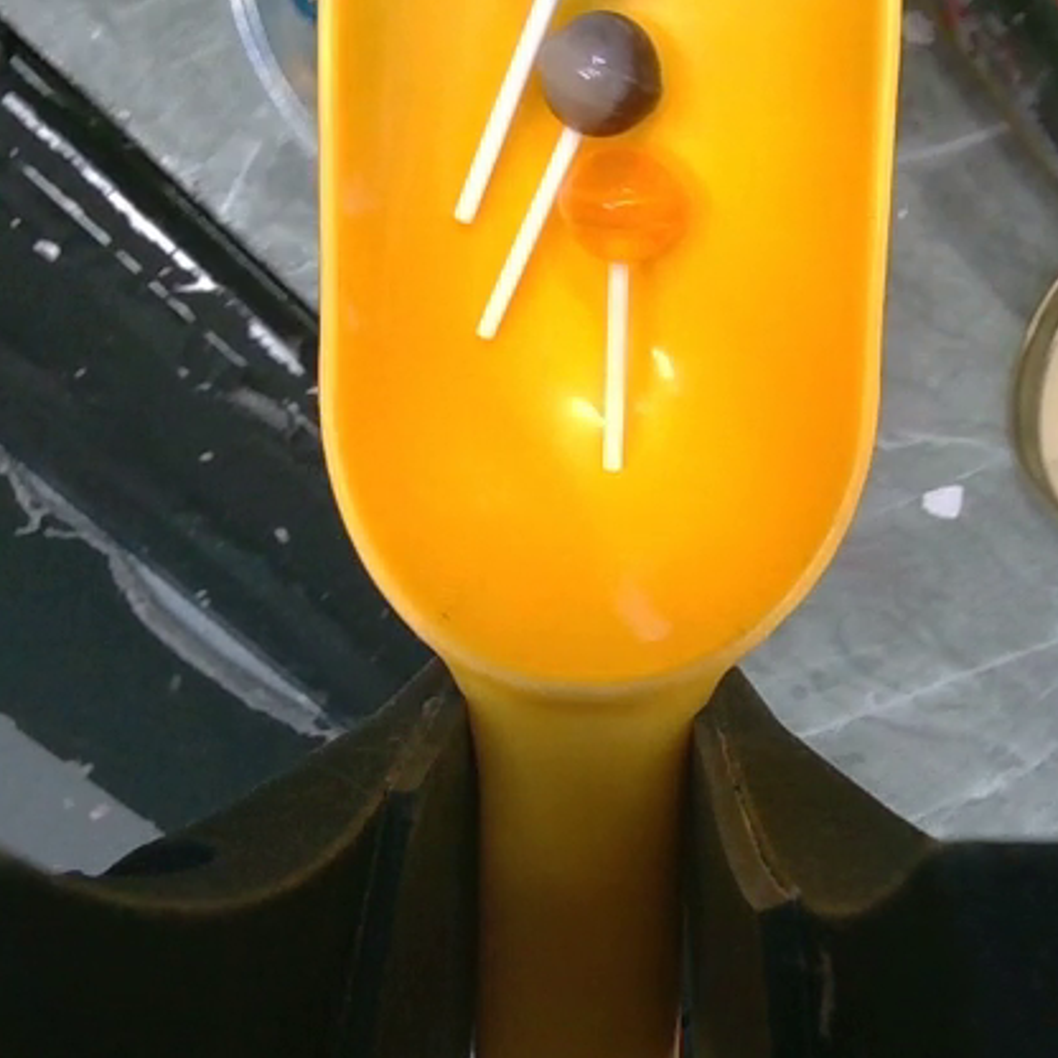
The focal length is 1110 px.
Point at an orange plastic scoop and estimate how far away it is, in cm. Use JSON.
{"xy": [586, 581], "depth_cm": 11.3}
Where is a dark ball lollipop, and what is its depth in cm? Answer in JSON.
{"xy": [601, 80], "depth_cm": 11.1}
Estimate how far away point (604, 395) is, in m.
0.117
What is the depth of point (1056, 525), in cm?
27.1
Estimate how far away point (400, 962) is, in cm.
8.6
